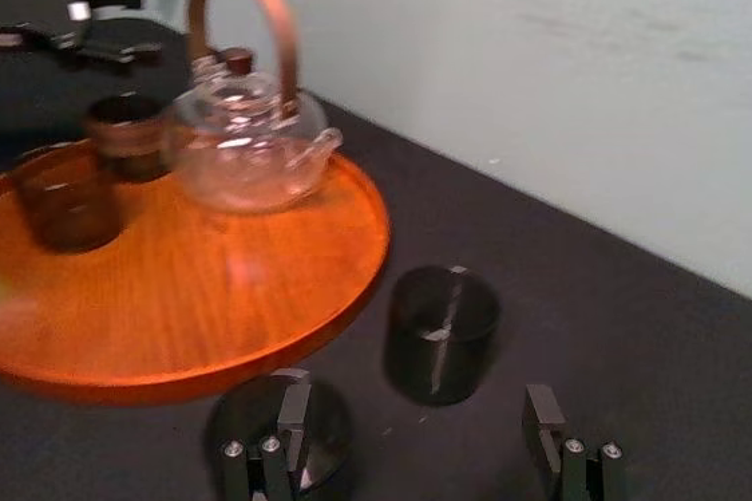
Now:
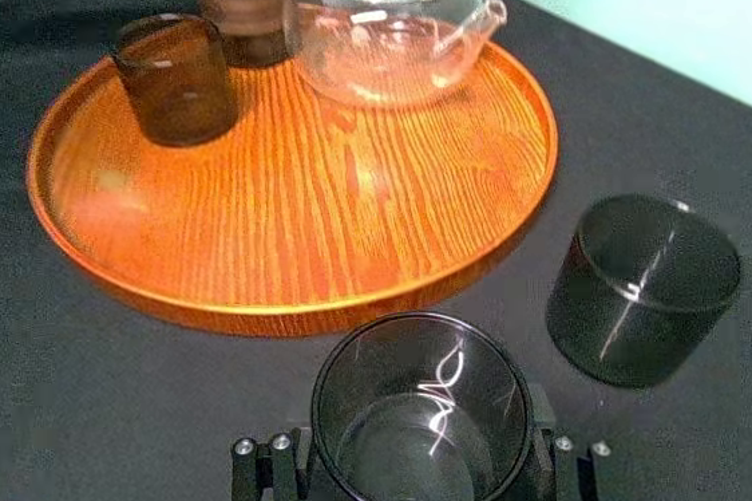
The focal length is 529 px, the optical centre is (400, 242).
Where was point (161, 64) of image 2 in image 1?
[53, 186]
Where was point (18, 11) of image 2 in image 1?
out of view
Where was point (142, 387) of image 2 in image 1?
[47, 455]
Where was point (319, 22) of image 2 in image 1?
[193, 146]
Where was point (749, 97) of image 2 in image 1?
[531, 189]
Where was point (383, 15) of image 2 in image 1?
[245, 141]
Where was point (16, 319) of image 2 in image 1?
out of view
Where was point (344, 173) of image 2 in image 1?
[220, 266]
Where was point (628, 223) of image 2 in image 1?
[431, 285]
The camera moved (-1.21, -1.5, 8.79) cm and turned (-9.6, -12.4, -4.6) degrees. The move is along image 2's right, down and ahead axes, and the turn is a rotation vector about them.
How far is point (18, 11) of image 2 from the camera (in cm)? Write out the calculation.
Same point in image 1: out of view, so can't triangulate
Depth by eye ≈ 48.3 cm
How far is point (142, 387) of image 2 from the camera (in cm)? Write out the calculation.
Same point in image 1: (47, 455)
Lens distortion: small
With the camera's turn undone = (47, 455) rotated by (9.6, 12.4, 4.6) degrees = (195, 321)
Disparity in y = 321 - 387 = -66 px
Pixels from centre = 321 - 242 = 79 px
Depth = (focal length × move down - pixels from centre × move ahead) / disparity = (529 × (-1.5) - 79 × 8.79) / (-66) = (-793.5 - 694.41) / (-66) = -1487.91 / (-66) = 22.5 cm
